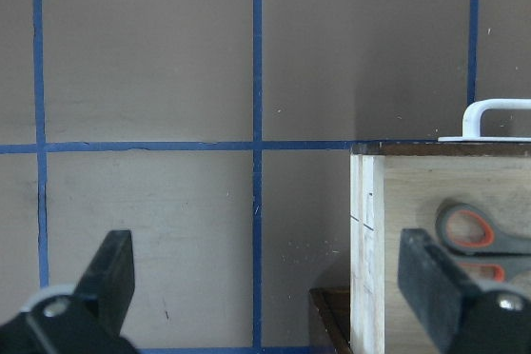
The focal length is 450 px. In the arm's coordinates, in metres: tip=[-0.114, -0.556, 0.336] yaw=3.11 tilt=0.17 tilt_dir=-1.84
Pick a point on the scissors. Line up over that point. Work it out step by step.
Scissors: pixel (489, 252)
Where the gripper would land: (239, 149)
Offset right in the image ≈ 0.209 m
Offset up in the image ≈ -0.080 m
Image right, in the arm's axes = (cos(yaw), sin(yaw)) = (cos(3.11), sin(3.11)) = (-1.000, 0.032)
Image up, in the arm's axes = (-sin(yaw), cos(yaw)) = (-0.032, -1.000)
Move = offset right * image right + offset up * image up = 0.209 * (-1.000, 0.032) + (-0.080) * (-0.032, -1.000) = (-0.206, 0.087) m
Goal = tip + move = (-0.114, -0.556) + (-0.206, 0.087) = (-0.320, -0.469) m
Distance to move = sqrt((-0.206)^2 + 0.087^2) = 0.224 m
Already lined up (within 0.02 m)? 0.224 >= 0.02, so no
